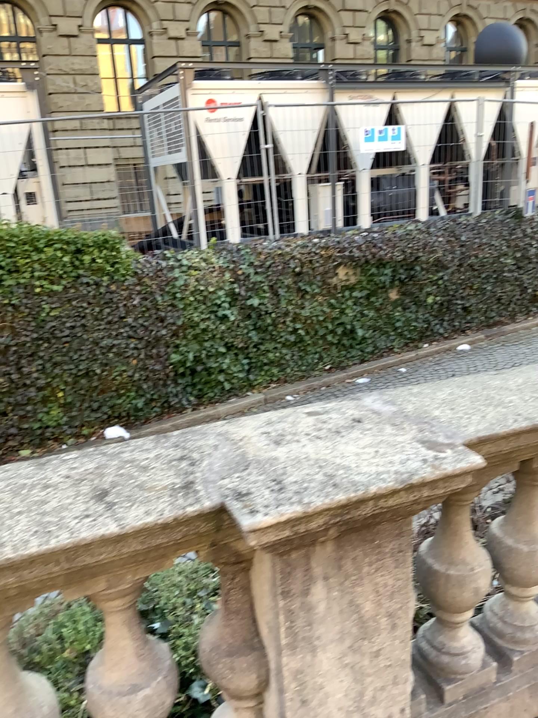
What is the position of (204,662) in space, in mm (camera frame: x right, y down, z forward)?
(-141, 691, 1324)

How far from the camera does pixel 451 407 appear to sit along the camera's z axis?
1.44m

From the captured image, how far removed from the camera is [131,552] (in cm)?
106

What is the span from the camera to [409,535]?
53.5 inches

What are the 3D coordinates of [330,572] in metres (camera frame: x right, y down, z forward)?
(0.13, 0.46, 1.24)

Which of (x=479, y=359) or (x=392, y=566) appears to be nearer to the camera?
(x=392, y=566)

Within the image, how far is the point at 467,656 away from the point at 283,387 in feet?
3.02

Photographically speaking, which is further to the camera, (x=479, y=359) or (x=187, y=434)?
(x=479, y=359)

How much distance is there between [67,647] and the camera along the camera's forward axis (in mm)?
2244

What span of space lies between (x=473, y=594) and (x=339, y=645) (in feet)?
1.86

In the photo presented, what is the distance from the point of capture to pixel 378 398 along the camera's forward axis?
4.86ft

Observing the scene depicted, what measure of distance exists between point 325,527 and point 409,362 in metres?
0.75

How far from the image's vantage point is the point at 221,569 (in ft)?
4.11

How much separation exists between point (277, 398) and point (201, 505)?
21.5 inches

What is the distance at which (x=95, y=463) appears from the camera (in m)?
1.17

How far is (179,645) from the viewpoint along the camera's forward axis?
2.10 metres

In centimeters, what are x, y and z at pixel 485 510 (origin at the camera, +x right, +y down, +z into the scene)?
(67, 49, 183)

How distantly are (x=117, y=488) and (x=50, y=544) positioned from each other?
16cm

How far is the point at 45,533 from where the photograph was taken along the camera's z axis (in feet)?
3.16

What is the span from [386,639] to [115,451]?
752 mm
